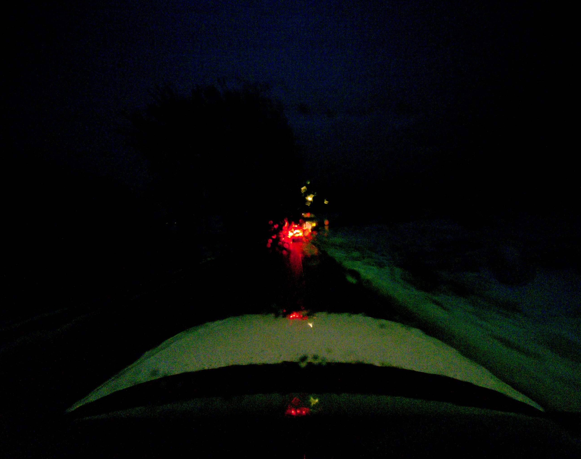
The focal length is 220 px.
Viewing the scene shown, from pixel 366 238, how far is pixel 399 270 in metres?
23.8

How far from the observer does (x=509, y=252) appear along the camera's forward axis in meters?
9.39

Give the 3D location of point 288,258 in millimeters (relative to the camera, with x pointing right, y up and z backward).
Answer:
(-103, -1430, -11127)

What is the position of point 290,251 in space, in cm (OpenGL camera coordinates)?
(6, -143, -1466)

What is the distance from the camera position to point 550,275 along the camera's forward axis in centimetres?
584

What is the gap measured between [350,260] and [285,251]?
6.26 meters

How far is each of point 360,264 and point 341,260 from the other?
1.58m

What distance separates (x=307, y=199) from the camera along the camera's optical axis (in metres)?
49.8

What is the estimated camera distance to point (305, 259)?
10.5 metres

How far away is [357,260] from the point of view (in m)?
9.01

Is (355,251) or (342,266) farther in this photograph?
(355,251)

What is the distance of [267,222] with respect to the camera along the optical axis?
166 feet

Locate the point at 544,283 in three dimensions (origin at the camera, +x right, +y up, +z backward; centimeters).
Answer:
(643, -135, -539)

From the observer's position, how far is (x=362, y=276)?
6319 millimetres

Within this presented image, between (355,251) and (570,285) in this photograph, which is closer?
(570,285)

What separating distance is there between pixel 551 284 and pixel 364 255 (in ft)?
21.8

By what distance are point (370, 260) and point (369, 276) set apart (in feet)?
11.9

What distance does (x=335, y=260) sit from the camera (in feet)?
31.3

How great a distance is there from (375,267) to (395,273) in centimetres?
90

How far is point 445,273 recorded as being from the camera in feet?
23.2
